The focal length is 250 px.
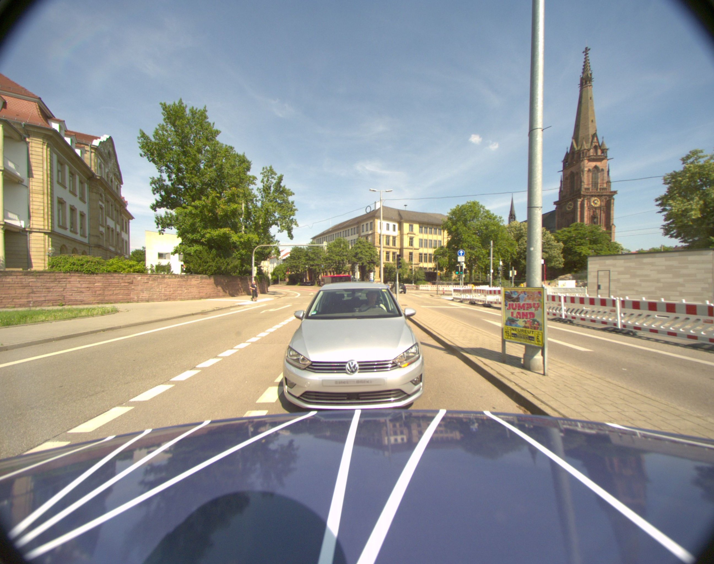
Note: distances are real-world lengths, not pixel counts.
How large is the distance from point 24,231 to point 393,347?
36008 mm

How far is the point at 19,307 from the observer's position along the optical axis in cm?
1468

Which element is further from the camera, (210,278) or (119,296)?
(210,278)

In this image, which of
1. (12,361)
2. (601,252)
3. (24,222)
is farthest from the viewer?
(601,252)

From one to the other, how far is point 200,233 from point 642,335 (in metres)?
30.0

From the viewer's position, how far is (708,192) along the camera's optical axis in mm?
32891

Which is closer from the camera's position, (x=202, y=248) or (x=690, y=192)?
(x=202, y=248)

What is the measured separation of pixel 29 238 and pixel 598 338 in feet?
131

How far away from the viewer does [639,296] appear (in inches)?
450

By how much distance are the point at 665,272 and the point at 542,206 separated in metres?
12.7

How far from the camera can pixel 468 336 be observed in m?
6.85

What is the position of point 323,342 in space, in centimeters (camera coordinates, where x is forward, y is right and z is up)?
(312, -43, -72)

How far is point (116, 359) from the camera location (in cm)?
596

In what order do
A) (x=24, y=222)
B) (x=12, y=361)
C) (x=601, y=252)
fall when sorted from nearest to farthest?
(x=12, y=361)
(x=24, y=222)
(x=601, y=252)

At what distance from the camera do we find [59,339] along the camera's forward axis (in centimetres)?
775

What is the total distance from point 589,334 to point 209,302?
24.4 m

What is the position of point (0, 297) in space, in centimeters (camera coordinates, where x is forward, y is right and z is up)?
(1418, -2024, -74)

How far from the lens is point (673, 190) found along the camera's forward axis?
3871 centimetres

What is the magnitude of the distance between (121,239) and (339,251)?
4652 centimetres

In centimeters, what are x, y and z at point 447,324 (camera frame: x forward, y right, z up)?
(887, 314, -139)

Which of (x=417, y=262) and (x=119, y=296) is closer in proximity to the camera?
(x=119, y=296)

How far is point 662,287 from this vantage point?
1087 centimetres

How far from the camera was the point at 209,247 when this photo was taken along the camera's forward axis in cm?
2589
